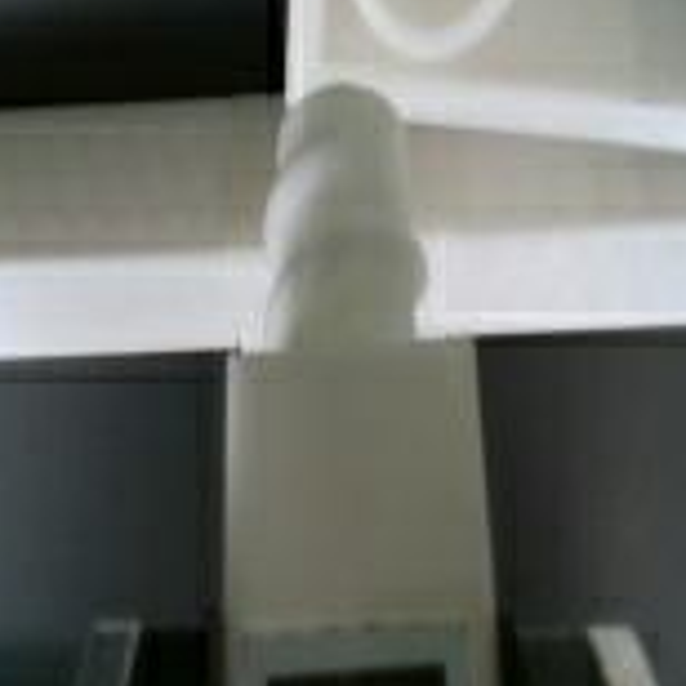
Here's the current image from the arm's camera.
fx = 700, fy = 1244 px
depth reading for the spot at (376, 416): 0.080 m
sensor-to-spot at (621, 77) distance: 0.145 m
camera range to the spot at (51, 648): 0.321 m
